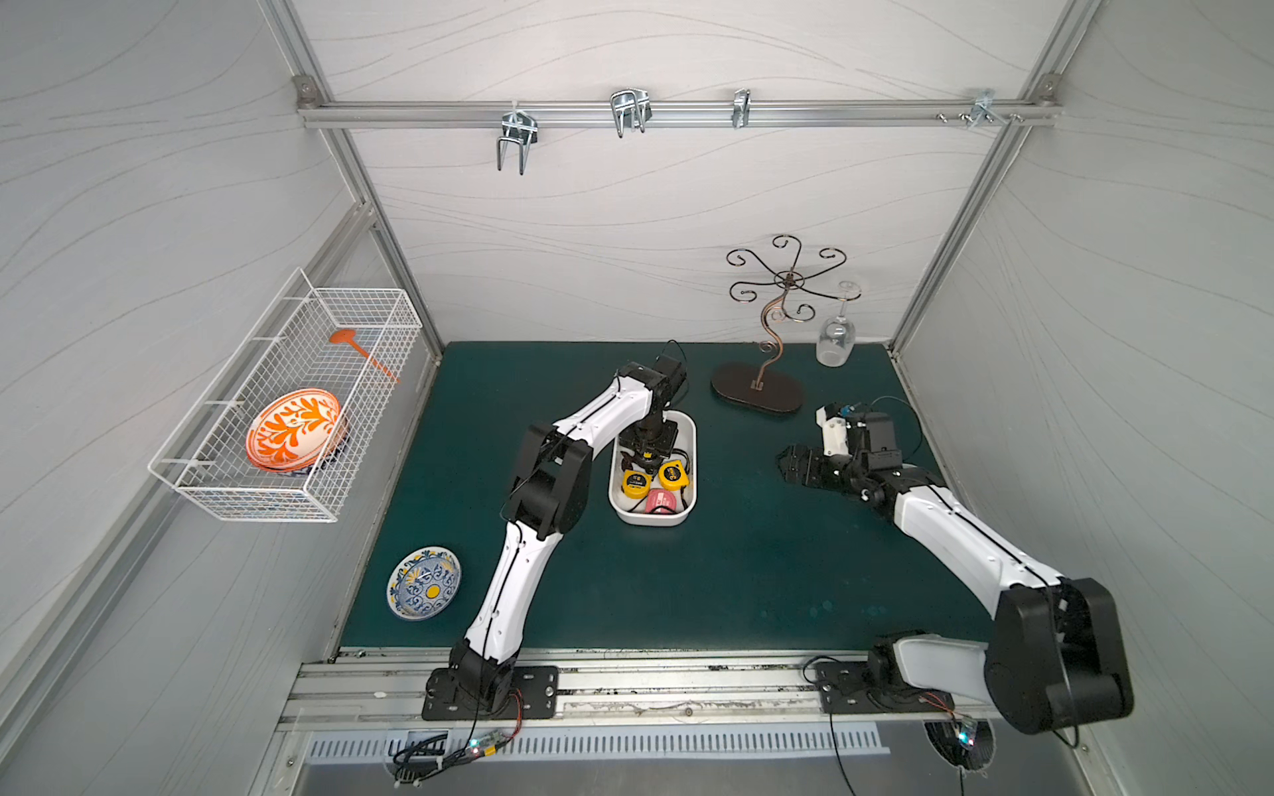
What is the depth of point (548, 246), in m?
1.06
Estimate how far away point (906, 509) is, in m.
0.60
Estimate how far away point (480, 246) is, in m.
1.03
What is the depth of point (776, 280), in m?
0.91
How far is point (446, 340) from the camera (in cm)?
124.6
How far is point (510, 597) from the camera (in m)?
0.63
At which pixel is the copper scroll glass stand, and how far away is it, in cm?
(740, 384), 113.6 cm
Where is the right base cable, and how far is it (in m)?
(809, 661), 0.763 m
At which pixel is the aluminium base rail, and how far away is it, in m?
(852, 680), 0.763 m
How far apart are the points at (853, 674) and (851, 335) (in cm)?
58.3
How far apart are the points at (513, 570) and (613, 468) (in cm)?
33.2
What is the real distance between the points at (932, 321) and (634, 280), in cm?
71.0
